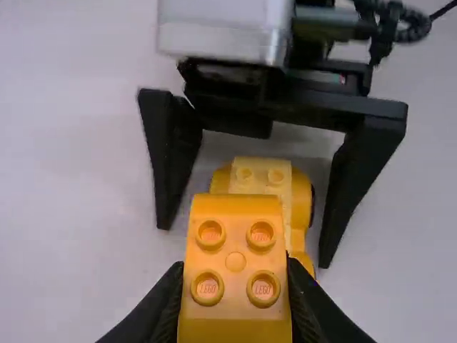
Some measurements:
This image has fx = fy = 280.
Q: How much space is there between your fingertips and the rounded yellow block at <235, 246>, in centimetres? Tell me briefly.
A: Measured from the fingertips, the rounded yellow block at <235, 246> is 1.4 cm away.
